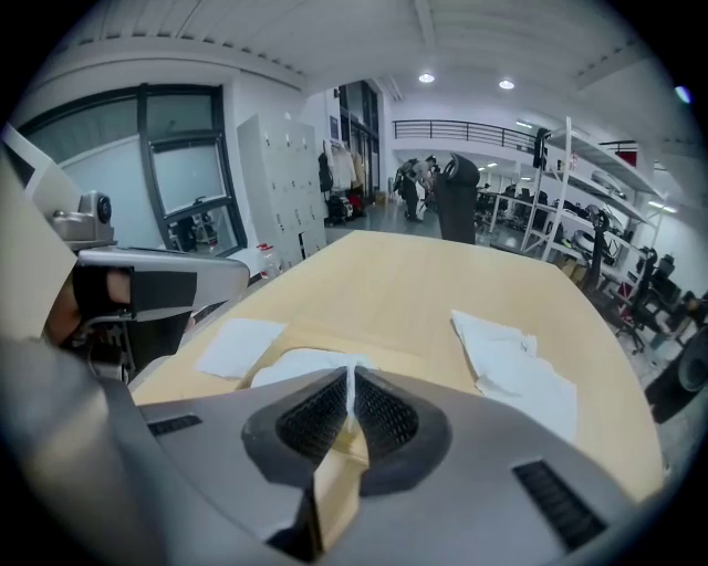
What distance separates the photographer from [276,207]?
1.519 meters

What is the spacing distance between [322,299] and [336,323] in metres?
0.084

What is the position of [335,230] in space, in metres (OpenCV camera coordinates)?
(-0.283, -0.928, 2.698)

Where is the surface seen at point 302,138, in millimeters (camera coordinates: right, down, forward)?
(-570, -1678, 1498)

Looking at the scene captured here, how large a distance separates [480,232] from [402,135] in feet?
14.133

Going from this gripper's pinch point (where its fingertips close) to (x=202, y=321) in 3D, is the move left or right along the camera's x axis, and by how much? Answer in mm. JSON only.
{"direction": "left", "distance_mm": 1442}

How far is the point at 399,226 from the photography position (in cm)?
284.1

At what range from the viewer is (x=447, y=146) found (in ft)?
12.761

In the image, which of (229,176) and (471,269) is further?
(229,176)

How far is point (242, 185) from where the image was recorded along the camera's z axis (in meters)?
1.482

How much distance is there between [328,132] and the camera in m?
2.312

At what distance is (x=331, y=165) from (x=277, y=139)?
4.009ft

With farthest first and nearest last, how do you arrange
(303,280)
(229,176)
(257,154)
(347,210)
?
(347,210), (229,176), (257,154), (303,280)

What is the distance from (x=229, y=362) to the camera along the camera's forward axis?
21.7 centimetres

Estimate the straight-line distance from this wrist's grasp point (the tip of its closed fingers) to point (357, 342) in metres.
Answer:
0.158

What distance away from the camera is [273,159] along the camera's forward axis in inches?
51.47

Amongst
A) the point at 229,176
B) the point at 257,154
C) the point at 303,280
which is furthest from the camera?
the point at 229,176

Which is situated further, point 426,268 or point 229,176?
point 229,176

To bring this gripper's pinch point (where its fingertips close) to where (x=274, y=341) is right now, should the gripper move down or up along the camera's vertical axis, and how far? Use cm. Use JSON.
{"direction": "down", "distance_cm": 3.9}

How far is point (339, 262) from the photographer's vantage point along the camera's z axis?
0.513 metres

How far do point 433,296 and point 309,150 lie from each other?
220.4cm

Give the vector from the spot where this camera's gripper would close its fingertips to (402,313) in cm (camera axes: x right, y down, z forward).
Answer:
(10.1, -0.1, 20.5)

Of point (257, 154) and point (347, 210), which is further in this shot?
point (347, 210)

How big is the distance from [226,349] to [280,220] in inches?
66.50

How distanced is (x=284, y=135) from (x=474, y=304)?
2090mm

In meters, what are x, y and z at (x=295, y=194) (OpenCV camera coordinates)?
(-0.640, -1.041, 1.698)

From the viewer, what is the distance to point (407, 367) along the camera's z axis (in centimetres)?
21.3
